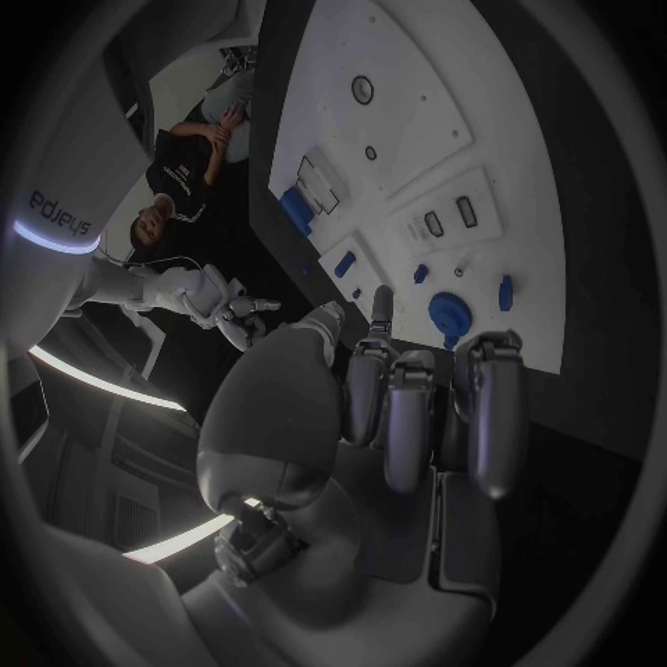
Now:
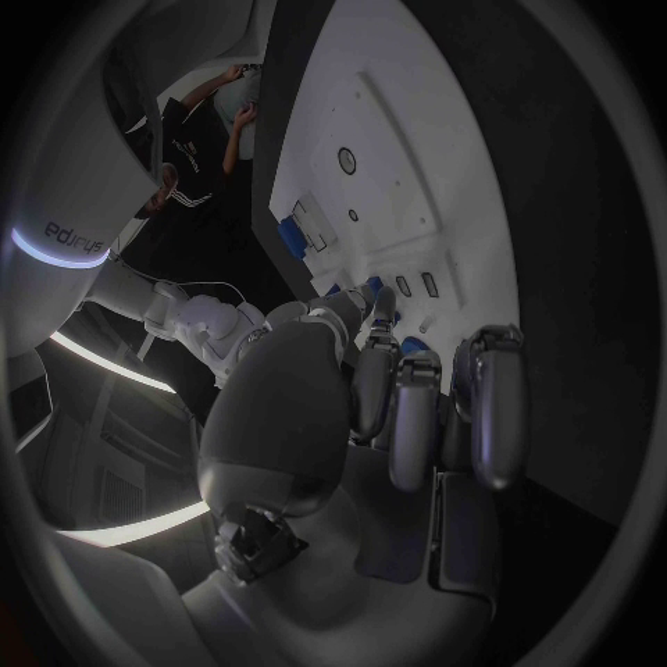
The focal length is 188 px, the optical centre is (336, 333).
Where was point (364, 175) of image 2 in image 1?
[383, 101]
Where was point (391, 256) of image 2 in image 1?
[416, 193]
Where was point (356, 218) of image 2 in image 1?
[374, 156]
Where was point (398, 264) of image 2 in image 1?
[426, 197]
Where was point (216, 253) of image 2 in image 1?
[214, 260]
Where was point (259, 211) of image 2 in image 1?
[257, 200]
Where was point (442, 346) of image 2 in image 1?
[481, 290]
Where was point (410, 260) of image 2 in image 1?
[441, 187]
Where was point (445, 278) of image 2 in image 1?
[484, 198]
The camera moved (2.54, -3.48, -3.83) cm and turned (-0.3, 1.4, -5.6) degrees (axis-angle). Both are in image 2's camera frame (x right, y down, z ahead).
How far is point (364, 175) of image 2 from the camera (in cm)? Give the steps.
Same point in image 1: (383, 101)
Lens distortion: too large to triangulate
Estimated depth: about 14.2 cm
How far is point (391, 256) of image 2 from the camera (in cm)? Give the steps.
Same point in image 1: (416, 193)
Lens distortion: too large to triangulate
Estimated depth: about 19.6 cm
